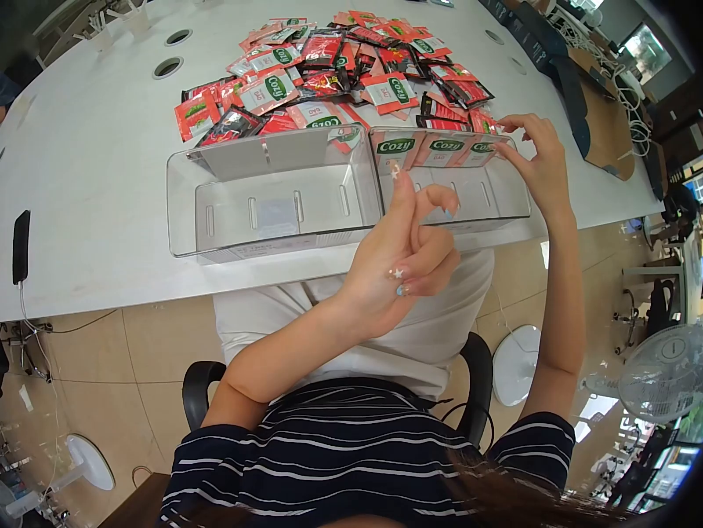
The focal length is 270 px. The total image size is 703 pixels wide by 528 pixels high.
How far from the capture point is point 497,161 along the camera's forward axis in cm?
36.5

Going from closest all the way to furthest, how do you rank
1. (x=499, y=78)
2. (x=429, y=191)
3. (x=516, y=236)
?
1. (x=429, y=191)
2. (x=516, y=236)
3. (x=499, y=78)

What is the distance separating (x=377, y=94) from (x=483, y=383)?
0.553 meters

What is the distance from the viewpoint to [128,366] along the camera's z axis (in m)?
0.854

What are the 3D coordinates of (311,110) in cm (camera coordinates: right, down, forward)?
(-5.0, -20.4, 31.5)

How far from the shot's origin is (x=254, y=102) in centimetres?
30.4

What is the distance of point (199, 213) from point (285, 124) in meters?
0.159

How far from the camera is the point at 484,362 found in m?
0.474

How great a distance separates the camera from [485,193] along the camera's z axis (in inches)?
13.71

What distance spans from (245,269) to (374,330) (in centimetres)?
16.7

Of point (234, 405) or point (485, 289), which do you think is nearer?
point (234, 405)

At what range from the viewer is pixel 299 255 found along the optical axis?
29.5cm

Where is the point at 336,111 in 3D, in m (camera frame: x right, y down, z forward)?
(-0.016, -0.207, 0.324)

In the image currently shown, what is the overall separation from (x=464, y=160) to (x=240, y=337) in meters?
0.458

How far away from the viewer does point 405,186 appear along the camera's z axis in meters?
0.168

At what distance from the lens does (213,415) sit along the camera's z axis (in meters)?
0.245

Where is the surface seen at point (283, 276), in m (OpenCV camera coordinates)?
(-0.076, 0.014, 0.292)

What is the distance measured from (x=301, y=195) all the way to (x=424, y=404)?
43.4 centimetres

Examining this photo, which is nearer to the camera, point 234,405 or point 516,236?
point 234,405

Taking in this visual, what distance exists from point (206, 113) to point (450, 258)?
363 mm

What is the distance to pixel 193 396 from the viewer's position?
0.375 meters

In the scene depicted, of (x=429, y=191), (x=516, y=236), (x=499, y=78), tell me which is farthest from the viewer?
(x=499, y=78)

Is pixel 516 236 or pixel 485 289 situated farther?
pixel 485 289
